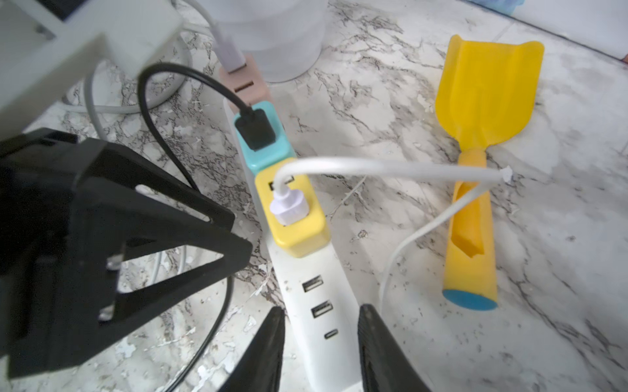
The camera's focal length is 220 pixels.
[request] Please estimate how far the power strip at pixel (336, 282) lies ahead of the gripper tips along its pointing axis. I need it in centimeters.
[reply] 3.5 cm.
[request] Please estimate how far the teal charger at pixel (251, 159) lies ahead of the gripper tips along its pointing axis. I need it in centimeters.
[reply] 4.8 cm.
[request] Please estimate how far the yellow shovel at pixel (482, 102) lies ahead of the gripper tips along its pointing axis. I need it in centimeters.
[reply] 13.4 cm.
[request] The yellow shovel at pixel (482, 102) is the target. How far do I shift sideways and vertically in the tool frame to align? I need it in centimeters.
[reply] 13.7 cm right and 7.1 cm up.
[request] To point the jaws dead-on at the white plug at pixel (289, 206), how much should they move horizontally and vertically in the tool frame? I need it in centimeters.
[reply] 1.1 cm left and 4.6 cm up.
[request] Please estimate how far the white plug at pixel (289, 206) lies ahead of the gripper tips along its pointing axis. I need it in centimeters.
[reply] 1.2 cm.
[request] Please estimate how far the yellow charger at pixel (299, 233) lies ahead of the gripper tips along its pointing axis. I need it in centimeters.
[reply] 1.9 cm.
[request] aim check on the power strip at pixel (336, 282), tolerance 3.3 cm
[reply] Yes.
